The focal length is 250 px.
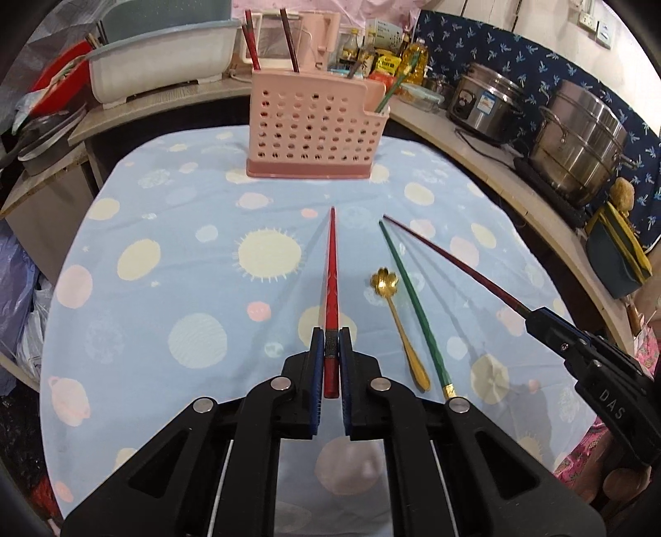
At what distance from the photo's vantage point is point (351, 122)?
11.52 inches

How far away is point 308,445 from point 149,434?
0.12 metres

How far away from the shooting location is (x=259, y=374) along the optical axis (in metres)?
0.17

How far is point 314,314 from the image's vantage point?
0.21m

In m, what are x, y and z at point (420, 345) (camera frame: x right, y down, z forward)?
(0.079, 0.068, 0.206)

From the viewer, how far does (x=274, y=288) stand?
0.710 feet

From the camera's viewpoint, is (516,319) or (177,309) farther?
(516,319)

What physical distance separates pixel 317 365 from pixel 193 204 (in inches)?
10.31

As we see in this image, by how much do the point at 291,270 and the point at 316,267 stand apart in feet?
0.08

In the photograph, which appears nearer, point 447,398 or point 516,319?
point 447,398

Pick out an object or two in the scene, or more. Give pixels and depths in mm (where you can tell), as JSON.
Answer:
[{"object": "red chopstick", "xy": [331, 264]}, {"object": "pink holder", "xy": [313, 132], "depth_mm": 288}, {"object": "white tub", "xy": [165, 70]}, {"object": "gold spoon", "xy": [398, 326], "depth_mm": 216}, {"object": "green chopstick", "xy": [418, 303], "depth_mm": 232}]

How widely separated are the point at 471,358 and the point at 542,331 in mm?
91

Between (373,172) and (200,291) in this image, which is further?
(373,172)

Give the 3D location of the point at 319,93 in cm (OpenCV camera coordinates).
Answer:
(-1.3, -20.4, 24.7)

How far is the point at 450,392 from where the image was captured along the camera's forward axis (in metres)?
0.17

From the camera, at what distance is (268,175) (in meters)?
0.32

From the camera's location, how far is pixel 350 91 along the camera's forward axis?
252 mm

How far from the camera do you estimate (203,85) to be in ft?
1.48
